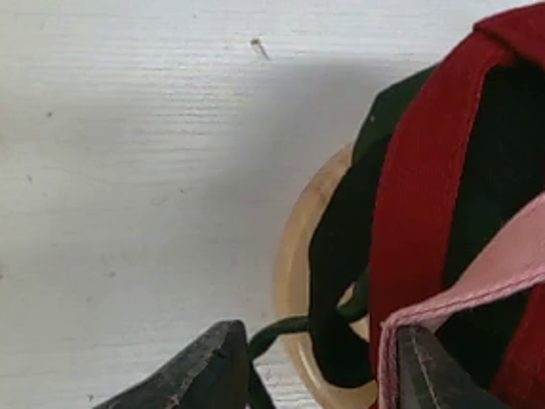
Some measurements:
Depth comparison of point x=391, y=288 and point x=364, y=92: the farther is point x=364, y=92.
Depth comparison of point x=101, y=193 and point x=382, y=200: the farther is point x=101, y=193.
The camera is separated from point x=324, y=141 by 0.331 m.
The estimated depth of point x=168, y=341 from the camera is 0.325 m.
The estimated depth of point x=284, y=187 from the camera is 0.328 m.
The distance from point x=382, y=200 to point x=364, y=92 is 0.194 m.
